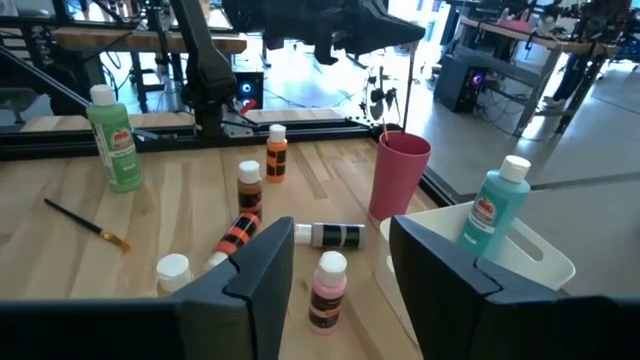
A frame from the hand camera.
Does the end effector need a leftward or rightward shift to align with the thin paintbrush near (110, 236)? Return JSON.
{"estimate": "left"}
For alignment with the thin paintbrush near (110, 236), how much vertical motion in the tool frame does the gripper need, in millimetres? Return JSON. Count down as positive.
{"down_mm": 170}
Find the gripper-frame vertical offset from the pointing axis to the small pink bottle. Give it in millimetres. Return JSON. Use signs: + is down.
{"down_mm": 139}
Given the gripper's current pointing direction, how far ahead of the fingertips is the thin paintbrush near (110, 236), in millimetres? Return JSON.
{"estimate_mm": 277}
